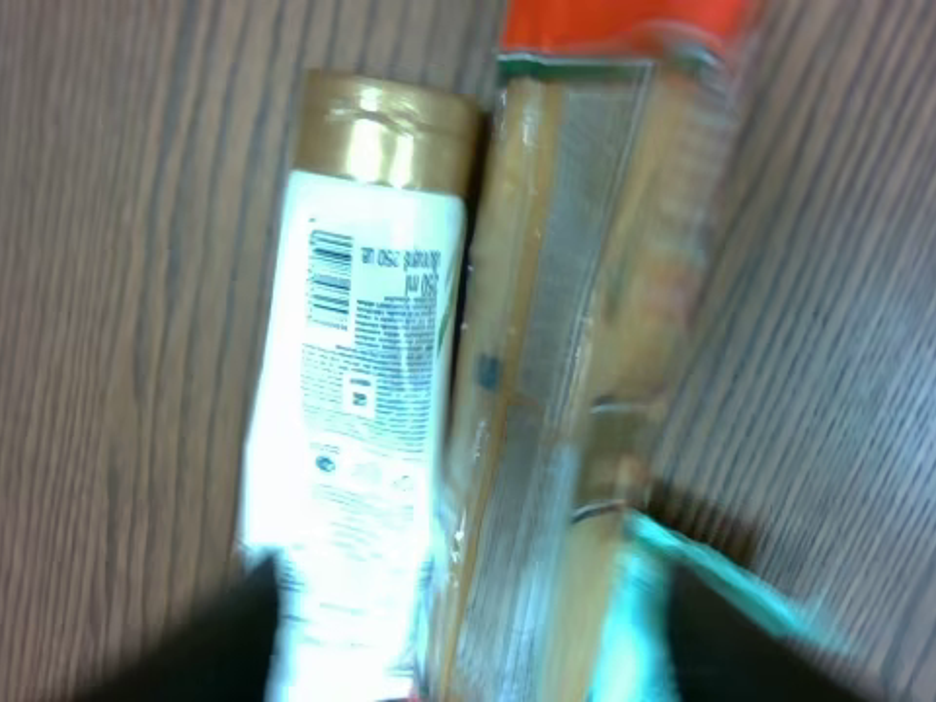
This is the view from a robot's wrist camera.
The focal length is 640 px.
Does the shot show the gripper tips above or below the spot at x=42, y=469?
Below
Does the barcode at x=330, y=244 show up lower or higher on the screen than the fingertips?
Higher
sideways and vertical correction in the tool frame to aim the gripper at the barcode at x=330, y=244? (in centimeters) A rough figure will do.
Left 4 cm, up 3 cm
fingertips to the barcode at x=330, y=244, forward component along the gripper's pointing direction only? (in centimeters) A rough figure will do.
9 cm
